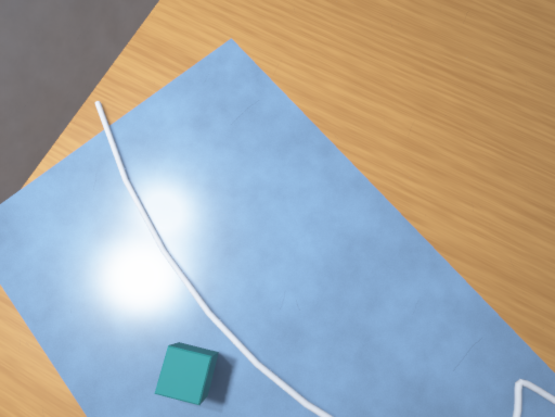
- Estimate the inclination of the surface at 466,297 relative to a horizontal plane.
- 0 deg
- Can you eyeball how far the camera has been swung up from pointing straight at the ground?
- 15 deg
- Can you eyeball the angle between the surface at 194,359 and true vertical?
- 89 deg
